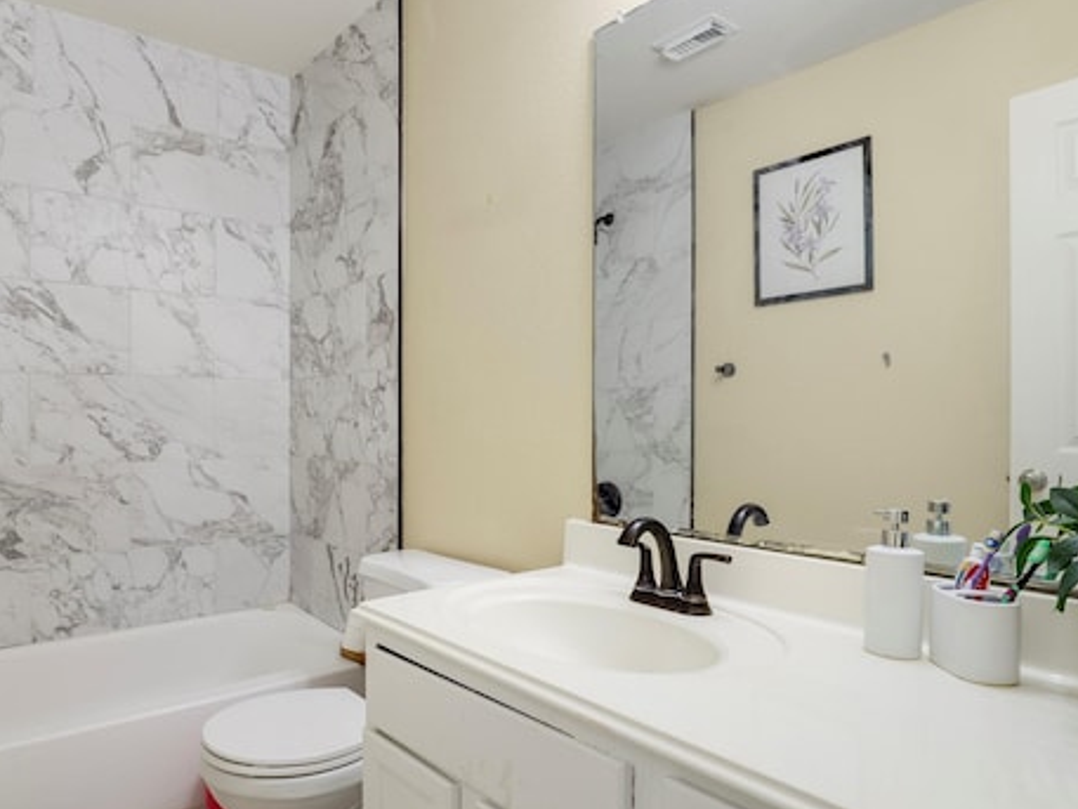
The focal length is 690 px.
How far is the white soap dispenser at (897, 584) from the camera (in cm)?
96.9
